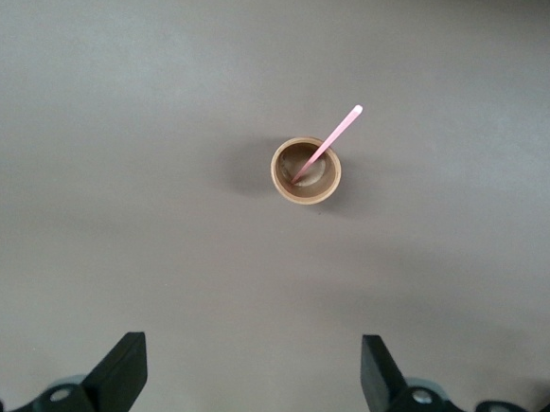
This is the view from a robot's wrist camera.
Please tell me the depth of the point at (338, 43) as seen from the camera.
20.6 inches
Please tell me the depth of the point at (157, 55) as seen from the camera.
21.1 inches
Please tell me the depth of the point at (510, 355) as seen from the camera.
23.9 inches
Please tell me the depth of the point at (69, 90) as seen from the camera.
21.7 inches
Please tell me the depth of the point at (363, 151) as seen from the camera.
21.7 inches
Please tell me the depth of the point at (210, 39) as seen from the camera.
20.8 inches
